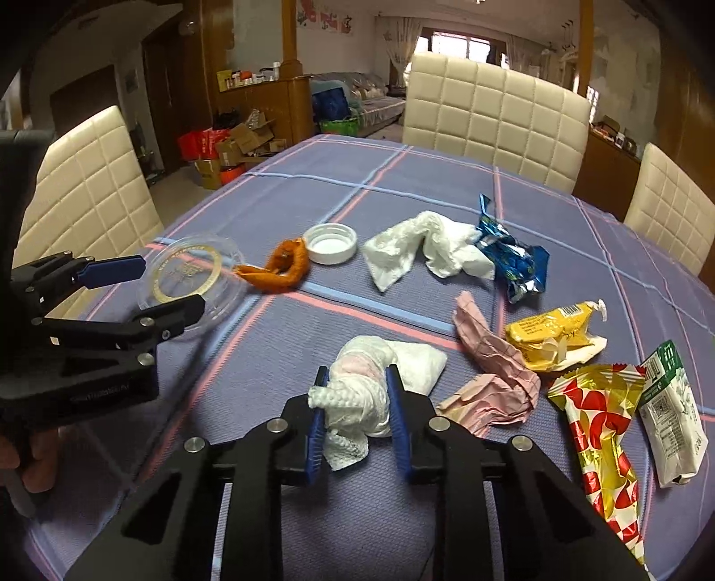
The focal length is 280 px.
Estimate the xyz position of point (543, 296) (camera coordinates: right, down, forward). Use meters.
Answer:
(0.144, -0.006, 0.179)

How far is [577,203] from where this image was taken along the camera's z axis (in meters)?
0.318

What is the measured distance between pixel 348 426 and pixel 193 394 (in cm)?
9.2

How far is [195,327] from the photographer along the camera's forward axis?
15.7cm

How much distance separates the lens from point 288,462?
66 mm

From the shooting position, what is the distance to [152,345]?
9.7 centimetres

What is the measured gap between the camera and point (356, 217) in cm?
23.9

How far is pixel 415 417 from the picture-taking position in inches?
3.33

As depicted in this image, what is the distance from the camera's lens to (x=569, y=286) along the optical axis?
0.187 metres

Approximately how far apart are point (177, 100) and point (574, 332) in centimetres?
345.3

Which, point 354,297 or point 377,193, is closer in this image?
point 354,297

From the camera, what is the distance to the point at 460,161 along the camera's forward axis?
369mm

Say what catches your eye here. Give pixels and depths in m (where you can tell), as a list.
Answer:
- blue wrapper (513, 263): 0.170 m
- green-white packet (670, 412)
- white cap (331, 244): 0.200 m
- red-gold wrapper (598, 415)
- crumpled white tissue (380, 379): 0.110 m
- yellow packet (549, 334): 0.134 m

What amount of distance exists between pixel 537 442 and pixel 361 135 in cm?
333.6

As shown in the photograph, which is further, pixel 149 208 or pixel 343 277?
pixel 149 208

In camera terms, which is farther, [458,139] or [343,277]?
[458,139]

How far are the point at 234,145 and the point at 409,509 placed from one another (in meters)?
2.373

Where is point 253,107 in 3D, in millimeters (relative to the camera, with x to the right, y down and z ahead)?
(-859, -1613, 1718)
